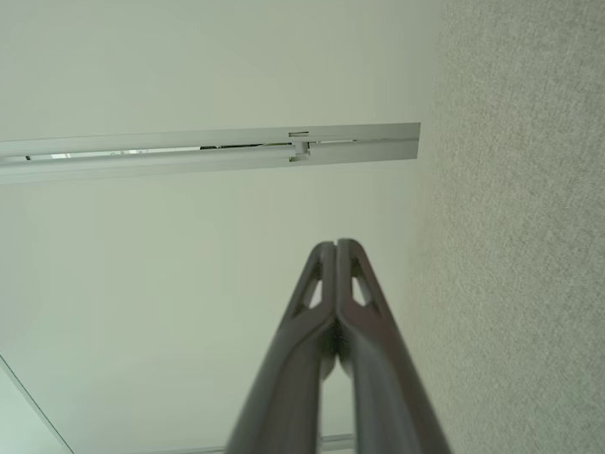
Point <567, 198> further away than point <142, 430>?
nope

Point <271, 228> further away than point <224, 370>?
nope

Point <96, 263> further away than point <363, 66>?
yep

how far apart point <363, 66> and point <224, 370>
31.4 inches

